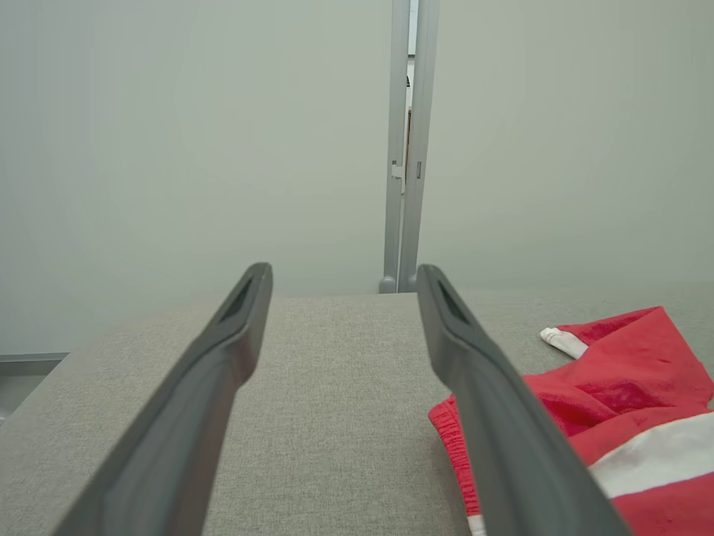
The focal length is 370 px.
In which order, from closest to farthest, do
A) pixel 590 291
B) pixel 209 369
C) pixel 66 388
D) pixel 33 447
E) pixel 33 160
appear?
pixel 209 369 → pixel 33 447 → pixel 66 388 → pixel 590 291 → pixel 33 160

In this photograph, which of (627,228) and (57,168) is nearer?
(57,168)

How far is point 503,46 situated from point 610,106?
0.843 feet

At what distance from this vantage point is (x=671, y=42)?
69.1 centimetres

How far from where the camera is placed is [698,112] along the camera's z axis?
75.4cm

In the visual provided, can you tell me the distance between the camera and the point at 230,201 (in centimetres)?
73.6

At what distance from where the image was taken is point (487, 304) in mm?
501

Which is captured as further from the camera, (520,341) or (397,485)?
(520,341)

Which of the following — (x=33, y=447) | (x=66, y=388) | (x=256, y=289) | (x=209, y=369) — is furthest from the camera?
(x=66, y=388)

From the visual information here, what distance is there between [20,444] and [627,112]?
3.486 feet

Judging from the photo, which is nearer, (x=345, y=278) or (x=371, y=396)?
(x=371, y=396)

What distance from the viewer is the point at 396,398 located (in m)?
0.335

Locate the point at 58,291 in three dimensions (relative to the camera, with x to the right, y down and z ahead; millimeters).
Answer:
(-682, 54, 772)

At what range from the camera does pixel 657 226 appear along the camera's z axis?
857 mm

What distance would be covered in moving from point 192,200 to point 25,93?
353 millimetres

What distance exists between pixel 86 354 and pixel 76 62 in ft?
1.789

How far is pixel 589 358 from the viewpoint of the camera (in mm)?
319

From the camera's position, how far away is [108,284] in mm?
780

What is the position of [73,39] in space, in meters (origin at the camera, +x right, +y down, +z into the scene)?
(-0.503, -0.407, 0.578)

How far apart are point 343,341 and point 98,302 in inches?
27.51

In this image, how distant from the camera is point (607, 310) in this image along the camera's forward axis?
1.595ft

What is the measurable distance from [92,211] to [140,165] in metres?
0.151

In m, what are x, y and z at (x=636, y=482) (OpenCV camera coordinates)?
(0.183, 0.141, 0.246)
